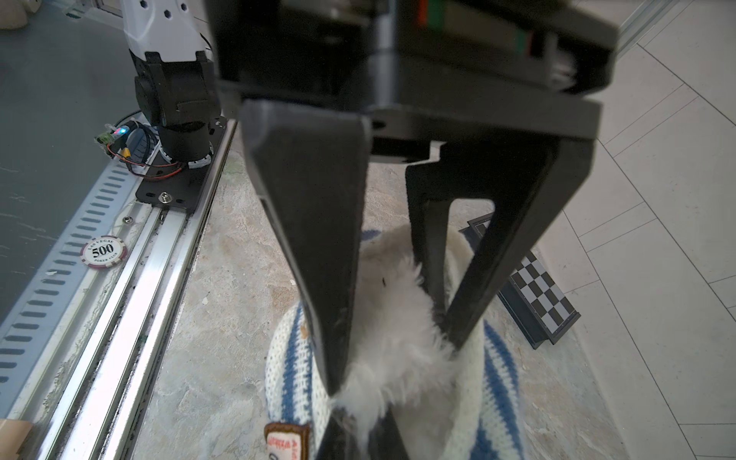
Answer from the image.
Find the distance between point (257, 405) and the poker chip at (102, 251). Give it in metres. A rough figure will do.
0.24 metres
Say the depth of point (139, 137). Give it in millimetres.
I'd say 382 millimetres.
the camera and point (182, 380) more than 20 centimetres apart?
yes
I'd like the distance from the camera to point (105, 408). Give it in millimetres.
Looks like 246 millimetres.
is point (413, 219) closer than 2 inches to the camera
no
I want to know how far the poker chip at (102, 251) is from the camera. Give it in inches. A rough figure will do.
Maybe 12 inches.
